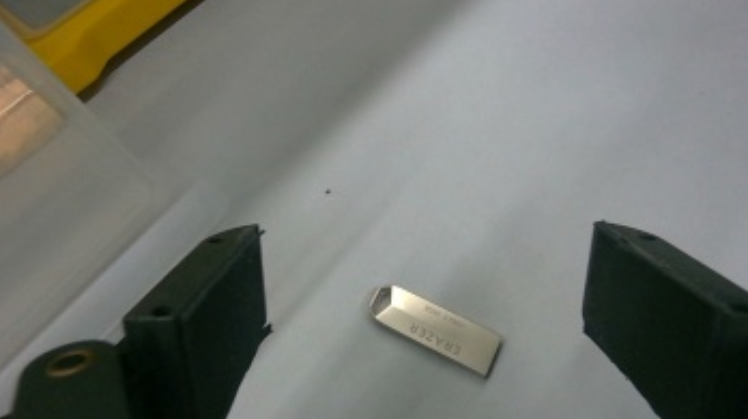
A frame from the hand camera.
Give me the longest visible dimension of the silver USB stick. Give it in cm. No need to be exact.
Answer: I'd guess 4 centimetres.
Give the depth of the silver USB stick relative to the camera. Give it in cm. No need to be exact.
Answer: Roughly 13 centimetres.
